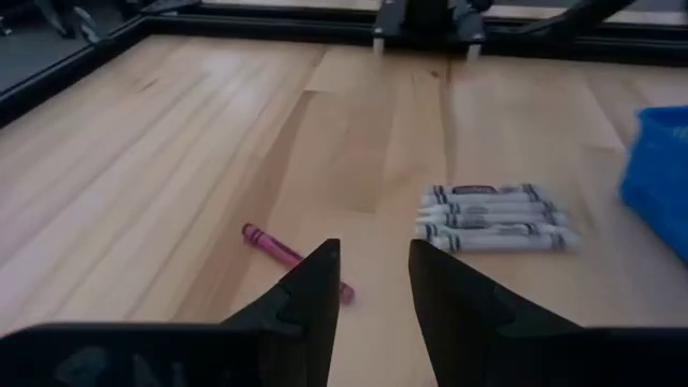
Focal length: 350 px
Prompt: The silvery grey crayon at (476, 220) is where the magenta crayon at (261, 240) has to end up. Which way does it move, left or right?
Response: Right

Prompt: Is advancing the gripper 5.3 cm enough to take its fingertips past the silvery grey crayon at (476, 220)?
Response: No

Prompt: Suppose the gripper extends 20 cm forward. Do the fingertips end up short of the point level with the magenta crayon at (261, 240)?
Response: No

